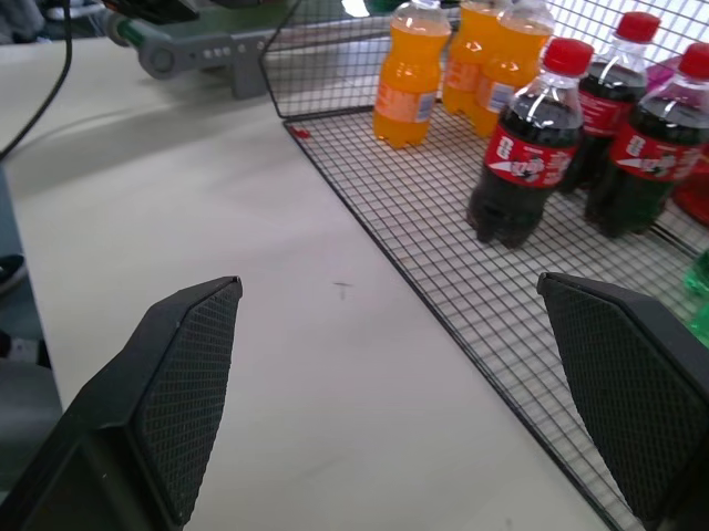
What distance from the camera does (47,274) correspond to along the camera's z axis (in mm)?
297

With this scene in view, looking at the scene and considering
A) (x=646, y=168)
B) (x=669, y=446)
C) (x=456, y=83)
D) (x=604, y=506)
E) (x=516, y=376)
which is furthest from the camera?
(x=456, y=83)

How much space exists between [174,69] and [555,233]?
1.328 feet

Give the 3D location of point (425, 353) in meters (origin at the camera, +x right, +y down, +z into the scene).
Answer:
(0.050, 0.059, 0.287)

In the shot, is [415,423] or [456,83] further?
[456,83]

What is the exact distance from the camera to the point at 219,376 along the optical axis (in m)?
0.09

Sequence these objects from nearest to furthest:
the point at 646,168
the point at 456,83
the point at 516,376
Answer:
the point at 516,376 < the point at 646,168 < the point at 456,83

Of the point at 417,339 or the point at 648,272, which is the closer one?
the point at 417,339

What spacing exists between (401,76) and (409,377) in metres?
0.29

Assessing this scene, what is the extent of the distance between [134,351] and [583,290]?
8.1cm

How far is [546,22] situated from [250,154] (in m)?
0.32

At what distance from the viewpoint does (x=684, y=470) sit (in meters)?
0.06

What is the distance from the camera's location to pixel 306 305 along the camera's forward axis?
0.30 meters

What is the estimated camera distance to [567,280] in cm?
9.0

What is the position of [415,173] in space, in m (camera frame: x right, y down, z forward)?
(0.066, -0.091, 0.441)

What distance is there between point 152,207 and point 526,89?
11.89 inches

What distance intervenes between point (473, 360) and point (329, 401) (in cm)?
10.0

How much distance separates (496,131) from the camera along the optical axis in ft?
1.06

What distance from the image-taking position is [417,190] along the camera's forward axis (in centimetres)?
41.9

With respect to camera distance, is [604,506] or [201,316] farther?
[604,506]

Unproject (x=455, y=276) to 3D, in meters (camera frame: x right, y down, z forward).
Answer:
(0.082, 0.010, 0.342)

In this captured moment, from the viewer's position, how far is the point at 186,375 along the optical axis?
70 mm

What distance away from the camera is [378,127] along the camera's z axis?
46.6cm
